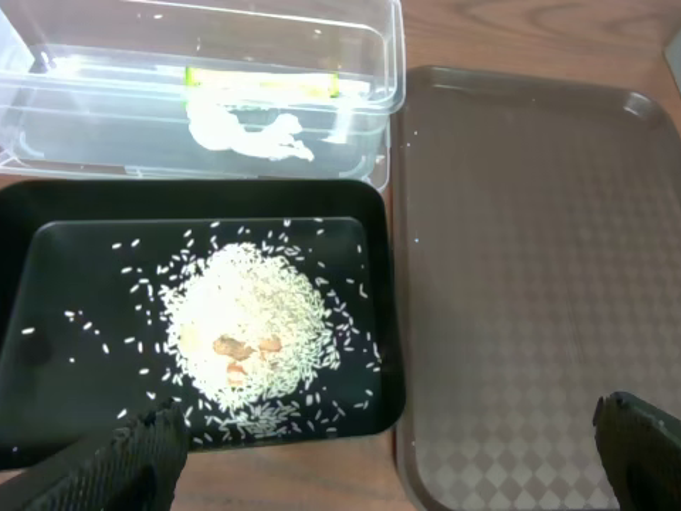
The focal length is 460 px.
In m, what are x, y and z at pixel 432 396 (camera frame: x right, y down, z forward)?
(0.065, 0.100, 0.320)

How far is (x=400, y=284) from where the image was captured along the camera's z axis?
358 millimetres

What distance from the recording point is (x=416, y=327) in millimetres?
344

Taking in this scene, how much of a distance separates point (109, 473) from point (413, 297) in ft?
0.962

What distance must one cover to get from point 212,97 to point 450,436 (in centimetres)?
28.1

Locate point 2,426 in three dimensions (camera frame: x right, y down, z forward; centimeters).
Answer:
(-20.6, 10.5, 30.3)

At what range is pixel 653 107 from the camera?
45.4cm

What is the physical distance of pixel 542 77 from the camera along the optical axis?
480mm

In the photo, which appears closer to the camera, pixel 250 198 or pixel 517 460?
pixel 517 460

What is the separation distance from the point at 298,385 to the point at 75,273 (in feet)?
0.594

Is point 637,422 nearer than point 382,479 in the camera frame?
Yes

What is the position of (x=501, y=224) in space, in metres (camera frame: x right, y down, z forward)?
(0.141, -0.027, 0.391)

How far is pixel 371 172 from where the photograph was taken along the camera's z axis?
40.0 centimetres

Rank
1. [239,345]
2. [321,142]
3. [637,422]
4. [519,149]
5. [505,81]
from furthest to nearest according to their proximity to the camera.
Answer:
1. [505,81]
2. [519,149]
3. [321,142]
4. [239,345]
5. [637,422]

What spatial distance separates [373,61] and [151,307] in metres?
0.269

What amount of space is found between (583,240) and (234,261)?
0.974 ft

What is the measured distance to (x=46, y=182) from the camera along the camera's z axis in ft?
1.139

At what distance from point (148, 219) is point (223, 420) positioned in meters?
0.166

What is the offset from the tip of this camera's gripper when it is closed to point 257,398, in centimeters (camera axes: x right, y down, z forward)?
(-6.4, 6.2, 22.1)

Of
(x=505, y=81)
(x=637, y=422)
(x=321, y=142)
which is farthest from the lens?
(x=505, y=81)

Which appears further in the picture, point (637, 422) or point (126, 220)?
point (126, 220)

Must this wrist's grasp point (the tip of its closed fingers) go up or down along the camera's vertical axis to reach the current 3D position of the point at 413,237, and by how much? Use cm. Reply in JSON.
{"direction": "up", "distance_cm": 4.9}

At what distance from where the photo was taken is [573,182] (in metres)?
0.418

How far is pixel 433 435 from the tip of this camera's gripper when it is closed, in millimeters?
239

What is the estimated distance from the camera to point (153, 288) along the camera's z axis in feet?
1.141

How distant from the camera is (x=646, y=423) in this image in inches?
2.83

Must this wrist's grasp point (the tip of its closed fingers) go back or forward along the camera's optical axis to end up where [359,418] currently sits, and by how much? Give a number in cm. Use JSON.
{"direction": "forward", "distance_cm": 21.9}
